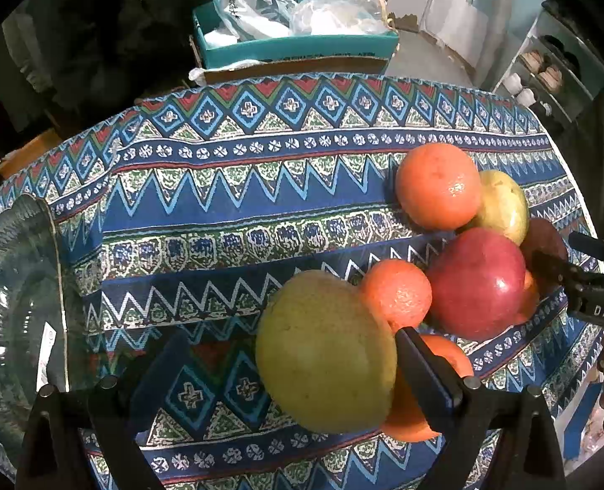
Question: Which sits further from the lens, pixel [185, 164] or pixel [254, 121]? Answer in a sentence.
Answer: The farther one is pixel [254, 121].

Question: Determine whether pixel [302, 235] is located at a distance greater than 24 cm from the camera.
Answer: No.

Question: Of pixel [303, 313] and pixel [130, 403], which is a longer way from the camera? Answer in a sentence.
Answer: It would be pixel [303, 313].

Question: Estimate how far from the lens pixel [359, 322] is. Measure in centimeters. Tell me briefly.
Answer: Depth: 9.4 cm.

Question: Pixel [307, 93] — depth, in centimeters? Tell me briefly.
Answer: Somewhere near 20.4 cm.

